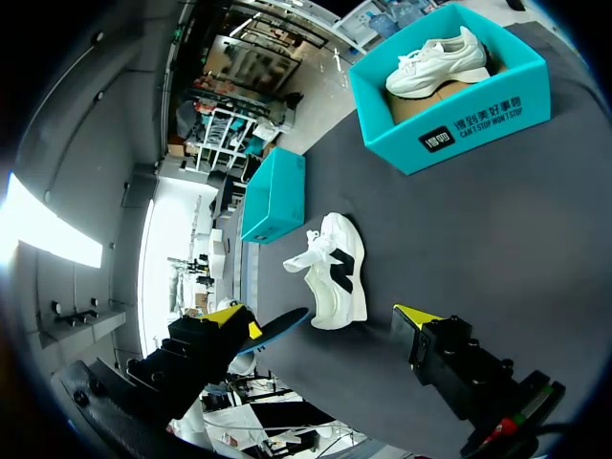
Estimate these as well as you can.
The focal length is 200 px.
Estimate how far from the lens the shoe at (337, 273) is. Measure in centimetres. Roughly is fine.
Answer: 43 centimetres
Figure out whether point (244, 126) or point (171, 178) is nearer the camera.
Answer: point (244, 126)
Depth-wise, point (361, 75) or point (431, 239): which comes first?
Answer: point (431, 239)
Estimate how far from the lens point (221, 215) is. Measure in centimetres. Roughly is fine.
Answer: 366 centimetres
